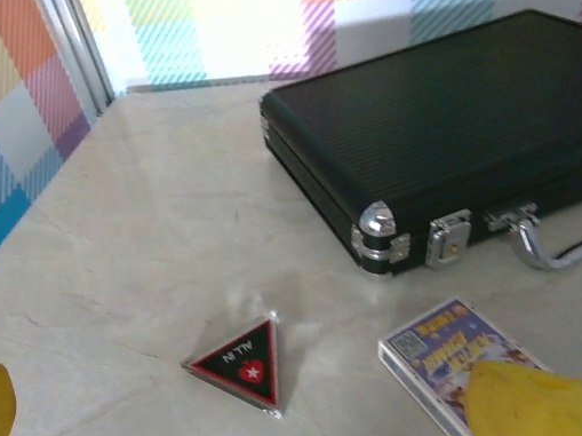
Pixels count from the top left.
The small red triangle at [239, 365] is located 18.6 centimeters from the end effector's fingertips.
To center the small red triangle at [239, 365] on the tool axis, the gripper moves 0.2 centimeters right and 12.6 centimeters down.
